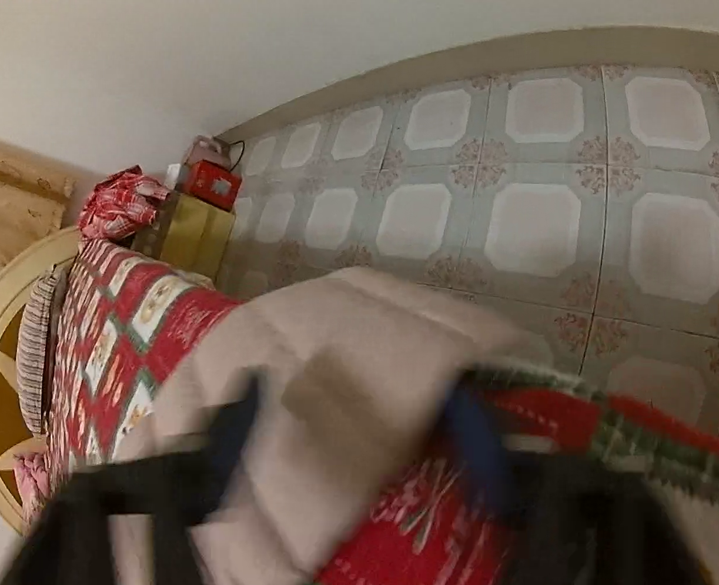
Tell me how far into the scene the nightstand sits, measured from the camera. [centimeters] Tell me briefly. Not visible? Then just say not visible. 129.7 centimeters or so.
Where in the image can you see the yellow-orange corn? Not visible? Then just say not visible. not visible
I'd like the distance from the camera to point (57,275). [centimeters] Tell me briefly. About 91.7 centimeters.
